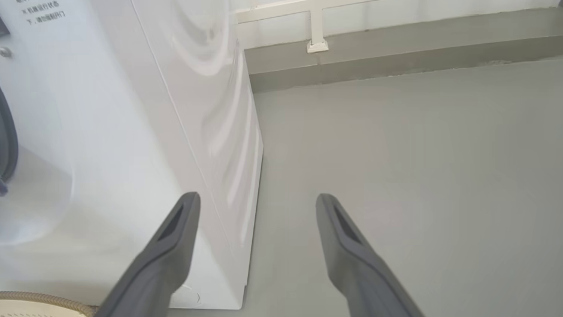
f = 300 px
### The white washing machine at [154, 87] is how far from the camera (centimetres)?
21.9 centimetres.

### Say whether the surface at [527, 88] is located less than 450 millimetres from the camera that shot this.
Nope.

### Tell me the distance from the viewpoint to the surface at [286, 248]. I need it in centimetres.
52.4 centimetres.

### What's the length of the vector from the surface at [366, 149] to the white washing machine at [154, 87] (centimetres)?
56.2 centimetres.

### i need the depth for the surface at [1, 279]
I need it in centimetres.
40.4 centimetres.

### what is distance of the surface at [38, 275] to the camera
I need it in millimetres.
384 millimetres.

